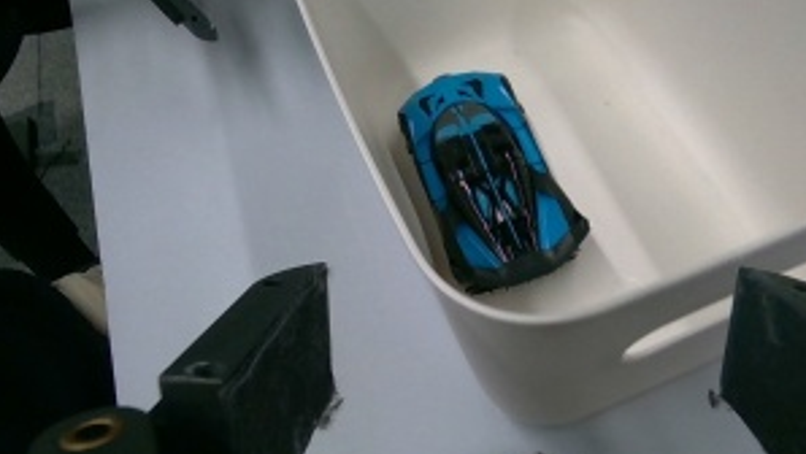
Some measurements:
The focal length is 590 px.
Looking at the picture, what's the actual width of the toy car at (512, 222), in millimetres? 63 millimetres.
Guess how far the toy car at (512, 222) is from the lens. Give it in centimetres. 28.3 centimetres.
